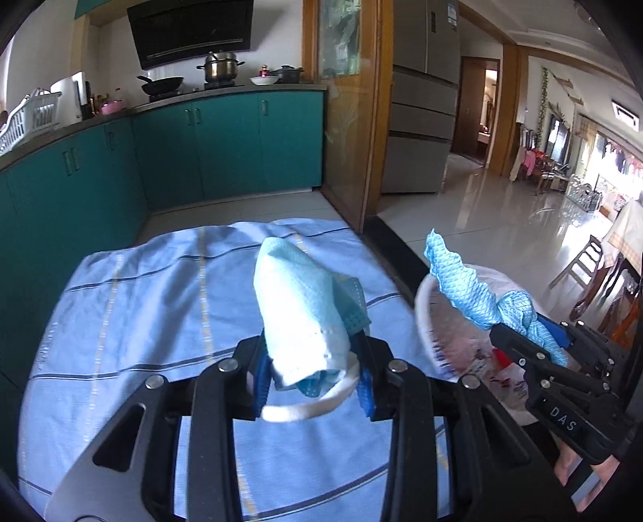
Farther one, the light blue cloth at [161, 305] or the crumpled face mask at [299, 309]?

The light blue cloth.

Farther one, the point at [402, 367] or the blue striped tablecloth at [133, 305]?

The blue striped tablecloth at [133, 305].

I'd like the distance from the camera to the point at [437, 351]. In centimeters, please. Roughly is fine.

22cm.

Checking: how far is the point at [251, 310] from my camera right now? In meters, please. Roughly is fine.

0.28m.

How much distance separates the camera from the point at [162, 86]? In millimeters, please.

1124mm.

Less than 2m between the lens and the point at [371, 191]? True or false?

True.

